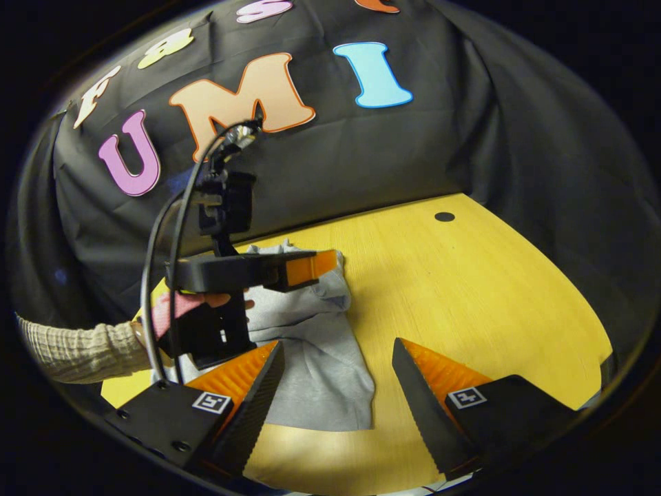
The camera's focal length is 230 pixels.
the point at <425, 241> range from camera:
18.3 in.
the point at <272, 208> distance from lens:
25.4 in.
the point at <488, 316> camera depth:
10.1 in.
